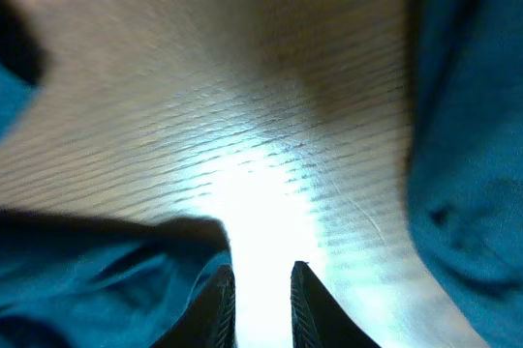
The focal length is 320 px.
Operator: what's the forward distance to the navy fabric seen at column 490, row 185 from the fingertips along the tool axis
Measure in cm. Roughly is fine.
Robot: 4 centimeters.
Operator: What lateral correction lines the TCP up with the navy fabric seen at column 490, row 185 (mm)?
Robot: Right 90 millimeters.
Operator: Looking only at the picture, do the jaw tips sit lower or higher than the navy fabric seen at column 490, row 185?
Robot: Lower.
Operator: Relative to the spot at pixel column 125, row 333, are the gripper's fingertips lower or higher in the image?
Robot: Higher.
